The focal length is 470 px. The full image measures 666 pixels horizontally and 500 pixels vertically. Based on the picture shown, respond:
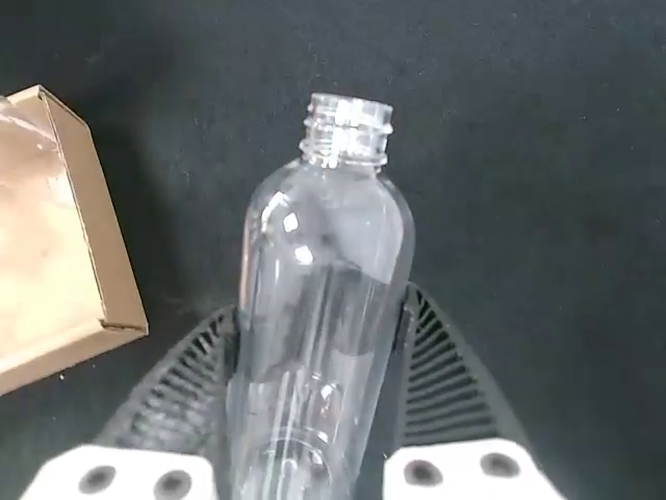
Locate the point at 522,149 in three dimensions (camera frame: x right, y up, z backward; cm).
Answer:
(11.3, 5.5, -27.5)

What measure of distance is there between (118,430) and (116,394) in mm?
215

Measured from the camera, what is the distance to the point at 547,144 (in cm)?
27.4

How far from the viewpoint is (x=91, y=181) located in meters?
0.28

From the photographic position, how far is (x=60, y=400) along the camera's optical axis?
0.28 meters

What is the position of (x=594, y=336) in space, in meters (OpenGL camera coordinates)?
(0.141, -0.049, -0.251)

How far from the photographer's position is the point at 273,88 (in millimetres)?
302

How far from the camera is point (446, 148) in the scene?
0.921ft

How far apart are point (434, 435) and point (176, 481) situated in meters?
0.04

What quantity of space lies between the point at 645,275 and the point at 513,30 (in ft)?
0.53

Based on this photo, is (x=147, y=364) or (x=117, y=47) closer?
(x=147, y=364)

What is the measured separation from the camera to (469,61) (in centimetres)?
29.0

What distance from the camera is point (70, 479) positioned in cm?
7.4

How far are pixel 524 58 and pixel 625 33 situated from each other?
0.198 feet

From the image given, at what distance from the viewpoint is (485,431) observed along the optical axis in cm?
8.5

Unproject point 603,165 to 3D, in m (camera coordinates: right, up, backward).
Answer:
(0.155, 0.044, -0.267)

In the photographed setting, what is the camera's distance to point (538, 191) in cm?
26.9

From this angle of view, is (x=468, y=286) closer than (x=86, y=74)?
Yes

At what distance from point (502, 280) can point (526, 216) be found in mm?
39

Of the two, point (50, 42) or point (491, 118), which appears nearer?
point (491, 118)

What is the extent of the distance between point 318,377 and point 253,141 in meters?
0.21
